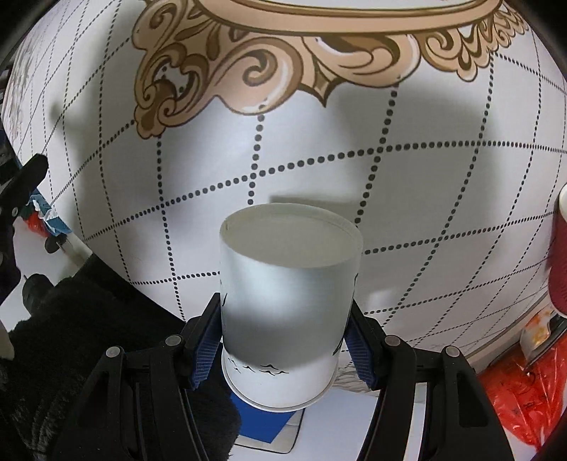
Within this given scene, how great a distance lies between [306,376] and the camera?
9.0 centimetres

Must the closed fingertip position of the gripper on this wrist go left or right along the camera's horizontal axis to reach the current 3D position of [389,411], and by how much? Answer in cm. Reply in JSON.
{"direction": "right", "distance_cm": 2.8}

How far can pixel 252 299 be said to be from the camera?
0.07m

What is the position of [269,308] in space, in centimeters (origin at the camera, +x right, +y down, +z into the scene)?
(-0.4, 2.3, 7.4)

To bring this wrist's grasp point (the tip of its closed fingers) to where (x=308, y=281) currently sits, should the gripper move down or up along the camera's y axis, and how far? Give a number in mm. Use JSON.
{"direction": "up", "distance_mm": 24}

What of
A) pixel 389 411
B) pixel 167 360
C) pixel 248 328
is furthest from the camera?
pixel 248 328

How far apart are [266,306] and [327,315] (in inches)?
0.97

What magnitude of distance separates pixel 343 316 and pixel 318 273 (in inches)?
1.23

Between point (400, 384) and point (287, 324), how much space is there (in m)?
0.05

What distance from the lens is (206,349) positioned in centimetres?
8.4

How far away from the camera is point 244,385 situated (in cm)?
9.9

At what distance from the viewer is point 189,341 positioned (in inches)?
3.02

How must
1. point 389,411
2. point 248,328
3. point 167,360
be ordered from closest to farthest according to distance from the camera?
point 389,411 < point 167,360 < point 248,328

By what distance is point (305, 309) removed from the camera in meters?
0.07

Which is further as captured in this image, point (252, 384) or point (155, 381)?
point (252, 384)

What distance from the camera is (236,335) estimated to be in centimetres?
8.7

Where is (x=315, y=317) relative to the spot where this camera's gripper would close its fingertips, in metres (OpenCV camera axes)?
(0.012, -0.008, -0.052)

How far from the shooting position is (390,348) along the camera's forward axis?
0.07 meters

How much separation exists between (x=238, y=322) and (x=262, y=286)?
24mm

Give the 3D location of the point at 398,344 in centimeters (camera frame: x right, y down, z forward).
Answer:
(4.5, 3.9, 6.8)

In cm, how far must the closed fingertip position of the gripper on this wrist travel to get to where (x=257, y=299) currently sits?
5.8

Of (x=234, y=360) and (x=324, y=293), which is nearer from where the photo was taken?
(x=324, y=293)

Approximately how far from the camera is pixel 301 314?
7.5 cm

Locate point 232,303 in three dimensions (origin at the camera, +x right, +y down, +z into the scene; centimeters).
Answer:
(-1.9, 2.4, 8.1)

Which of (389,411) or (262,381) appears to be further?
(262,381)
